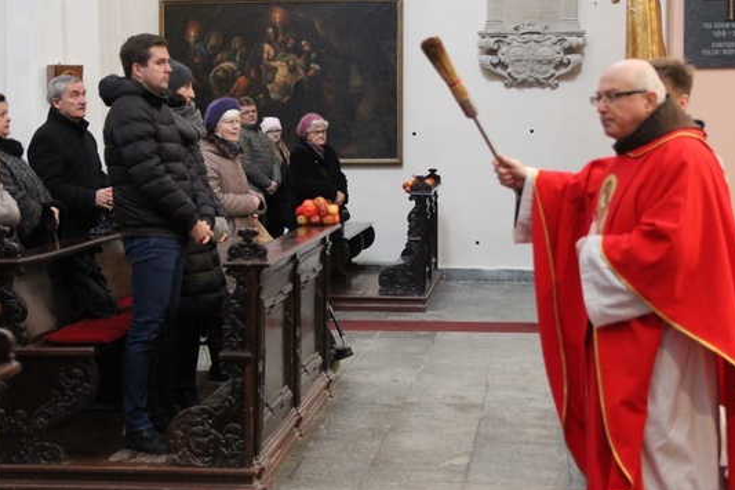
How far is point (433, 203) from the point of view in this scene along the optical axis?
1191 centimetres

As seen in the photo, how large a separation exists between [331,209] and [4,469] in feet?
8.61

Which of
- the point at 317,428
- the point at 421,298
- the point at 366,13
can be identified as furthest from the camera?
the point at 366,13

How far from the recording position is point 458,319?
1026cm

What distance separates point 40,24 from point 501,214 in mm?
5408

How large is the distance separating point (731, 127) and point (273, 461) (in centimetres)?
483

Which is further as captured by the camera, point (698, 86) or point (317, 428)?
point (698, 86)

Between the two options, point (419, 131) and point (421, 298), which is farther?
point (419, 131)

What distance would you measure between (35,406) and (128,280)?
174 cm

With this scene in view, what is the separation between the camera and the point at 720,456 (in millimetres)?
3874

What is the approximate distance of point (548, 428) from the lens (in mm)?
6513

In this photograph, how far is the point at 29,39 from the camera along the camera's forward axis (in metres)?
9.23

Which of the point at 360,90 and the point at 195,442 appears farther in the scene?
the point at 360,90

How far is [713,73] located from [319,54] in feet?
16.6

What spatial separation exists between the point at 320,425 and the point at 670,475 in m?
3.11

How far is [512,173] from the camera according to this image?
402cm

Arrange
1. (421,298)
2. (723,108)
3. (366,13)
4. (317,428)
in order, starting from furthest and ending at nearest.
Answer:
(366,13)
(421,298)
(723,108)
(317,428)

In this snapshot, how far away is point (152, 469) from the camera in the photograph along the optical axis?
5.39 metres

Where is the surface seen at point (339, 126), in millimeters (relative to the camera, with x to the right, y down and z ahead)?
(-288, -1240, 12911)

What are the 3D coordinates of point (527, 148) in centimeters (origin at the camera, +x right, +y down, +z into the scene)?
(164, -99, 1266)

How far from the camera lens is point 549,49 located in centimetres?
1242

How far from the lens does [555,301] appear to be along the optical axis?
404 cm

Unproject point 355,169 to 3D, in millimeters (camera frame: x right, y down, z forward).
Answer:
(-130, -794, 12938)
